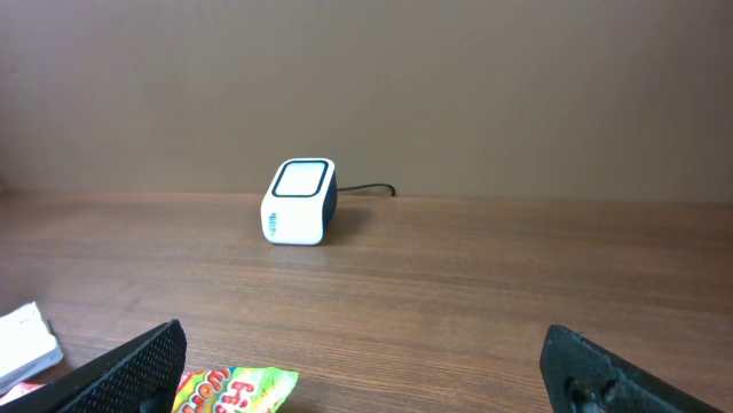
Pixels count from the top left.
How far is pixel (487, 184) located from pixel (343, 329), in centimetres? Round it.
37
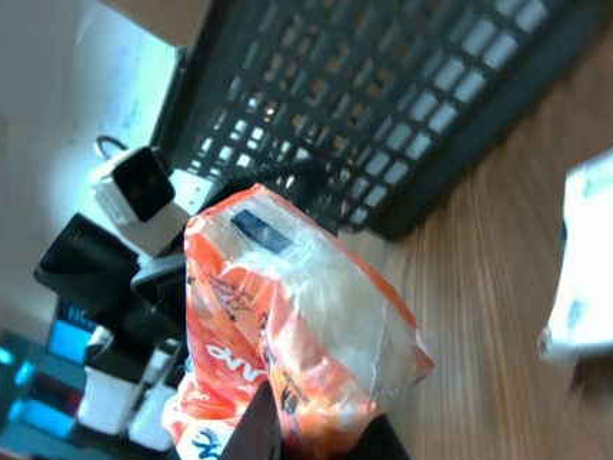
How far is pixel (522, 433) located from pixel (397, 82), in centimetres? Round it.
28
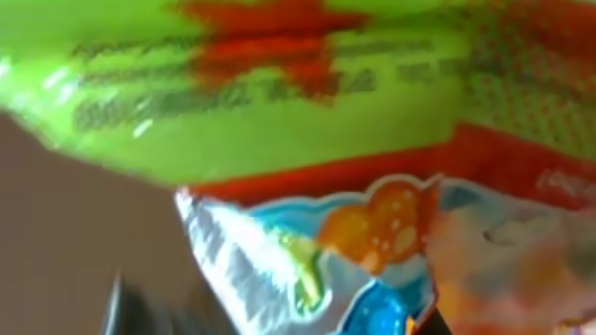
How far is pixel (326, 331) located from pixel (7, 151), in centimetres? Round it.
83
